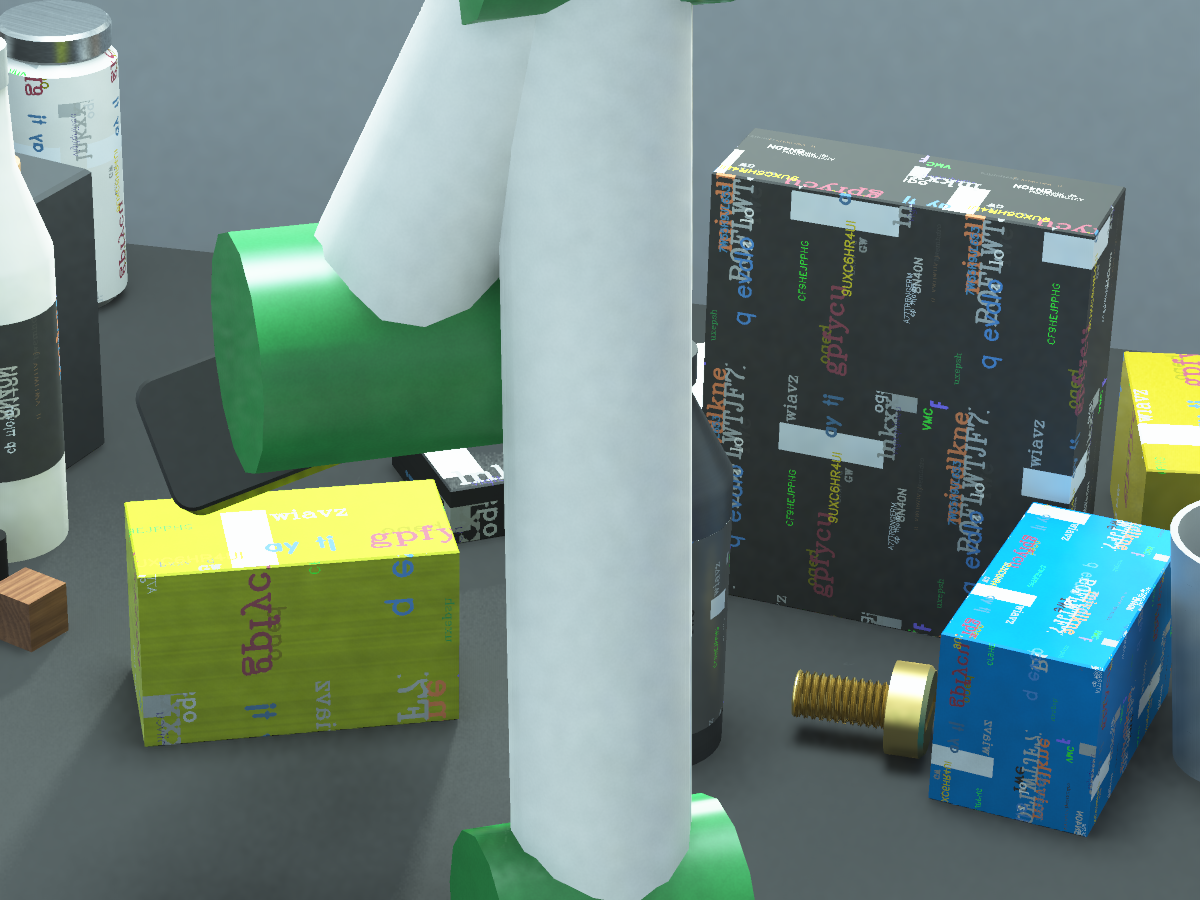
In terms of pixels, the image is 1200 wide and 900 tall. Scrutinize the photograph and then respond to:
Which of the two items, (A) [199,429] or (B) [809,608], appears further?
(B) [809,608]

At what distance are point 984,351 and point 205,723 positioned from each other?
13.82 inches

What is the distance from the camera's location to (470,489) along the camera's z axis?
153.3cm

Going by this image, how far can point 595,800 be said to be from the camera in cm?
102.5

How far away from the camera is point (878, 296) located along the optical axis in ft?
4.657

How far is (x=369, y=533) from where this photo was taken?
4.547 ft

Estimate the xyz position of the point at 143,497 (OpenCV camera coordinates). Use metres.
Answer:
(-0.209, 0.022, 1.577)

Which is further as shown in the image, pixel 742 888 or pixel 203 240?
pixel 203 240

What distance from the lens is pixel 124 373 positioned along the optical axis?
5.550 feet

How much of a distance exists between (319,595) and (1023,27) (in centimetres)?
77.8

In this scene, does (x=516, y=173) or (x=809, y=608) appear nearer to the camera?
(x=516, y=173)

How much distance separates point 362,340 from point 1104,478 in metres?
0.699

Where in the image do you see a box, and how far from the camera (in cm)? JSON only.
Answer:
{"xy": [899, 367], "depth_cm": 143.0}

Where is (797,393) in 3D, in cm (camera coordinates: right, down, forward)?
(8.3, -2.4, 145.3)

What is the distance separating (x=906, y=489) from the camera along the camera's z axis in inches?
57.22

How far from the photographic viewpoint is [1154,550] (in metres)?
1.393

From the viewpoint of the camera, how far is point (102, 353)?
1711 millimetres

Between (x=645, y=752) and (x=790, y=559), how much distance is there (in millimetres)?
472
